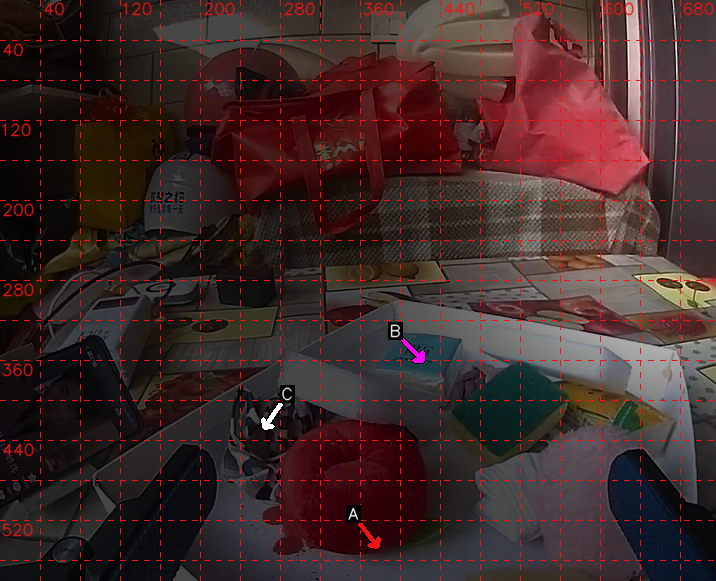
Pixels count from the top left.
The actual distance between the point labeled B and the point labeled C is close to 138 mm.
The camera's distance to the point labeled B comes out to 326 mm.
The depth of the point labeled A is 182 mm.
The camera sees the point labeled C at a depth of 225 mm.
